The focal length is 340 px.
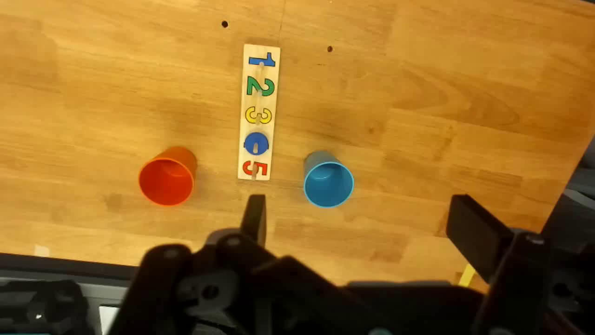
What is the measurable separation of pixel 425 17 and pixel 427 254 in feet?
1.448

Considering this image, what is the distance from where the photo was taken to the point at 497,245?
12.5 cm

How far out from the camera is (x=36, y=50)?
1.610 ft

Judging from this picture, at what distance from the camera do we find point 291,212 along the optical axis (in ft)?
2.046

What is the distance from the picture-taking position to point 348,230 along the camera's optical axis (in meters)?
0.648

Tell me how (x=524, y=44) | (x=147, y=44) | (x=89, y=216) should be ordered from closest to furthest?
(x=147, y=44) → (x=524, y=44) → (x=89, y=216)

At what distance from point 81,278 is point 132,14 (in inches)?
35.01

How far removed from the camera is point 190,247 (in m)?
0.633

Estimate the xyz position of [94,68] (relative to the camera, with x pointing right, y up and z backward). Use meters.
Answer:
(-0.301, 0.149, -0.505)

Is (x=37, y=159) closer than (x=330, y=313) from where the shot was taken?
No

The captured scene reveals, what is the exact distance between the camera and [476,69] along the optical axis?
55.1 cm

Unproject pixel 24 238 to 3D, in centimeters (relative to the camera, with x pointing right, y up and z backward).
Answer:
(-48.0, -12.2, -60.0)

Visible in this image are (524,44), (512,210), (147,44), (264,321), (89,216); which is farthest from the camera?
(512,210)

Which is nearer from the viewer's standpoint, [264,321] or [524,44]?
[264,321]

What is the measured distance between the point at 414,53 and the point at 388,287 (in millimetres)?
512

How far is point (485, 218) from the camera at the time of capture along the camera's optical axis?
13.3cm

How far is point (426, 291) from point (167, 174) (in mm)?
533

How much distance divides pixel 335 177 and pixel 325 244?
0.472ft

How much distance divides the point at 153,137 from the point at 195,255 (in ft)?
1.600

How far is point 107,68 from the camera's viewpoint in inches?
19.97

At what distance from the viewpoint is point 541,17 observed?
0.529 m

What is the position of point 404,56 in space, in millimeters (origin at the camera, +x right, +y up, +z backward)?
(166, 175, -535)

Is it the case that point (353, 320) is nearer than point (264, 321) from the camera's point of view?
Yes
